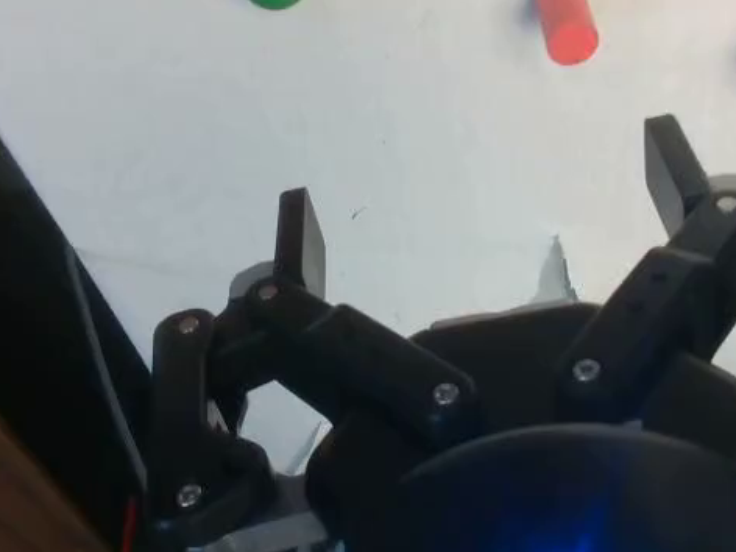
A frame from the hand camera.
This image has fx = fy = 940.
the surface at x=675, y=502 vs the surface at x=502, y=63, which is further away The surface at x=502, y=63
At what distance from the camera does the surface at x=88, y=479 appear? 141 centimetres
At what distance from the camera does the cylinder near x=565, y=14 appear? 53 centimetres
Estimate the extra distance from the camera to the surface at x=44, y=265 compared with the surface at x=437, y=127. 106 centimetres
